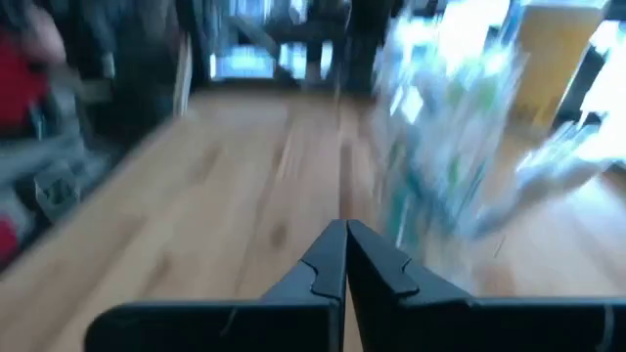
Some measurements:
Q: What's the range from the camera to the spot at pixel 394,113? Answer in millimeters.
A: 240 mm
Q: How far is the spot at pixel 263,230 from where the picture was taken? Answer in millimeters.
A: 331 mm
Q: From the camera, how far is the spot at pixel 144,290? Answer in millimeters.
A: 261 mm
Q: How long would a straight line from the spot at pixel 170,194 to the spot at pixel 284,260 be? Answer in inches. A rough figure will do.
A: 7 in
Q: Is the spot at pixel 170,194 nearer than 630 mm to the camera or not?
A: yes
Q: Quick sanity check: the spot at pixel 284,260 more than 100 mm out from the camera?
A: yes
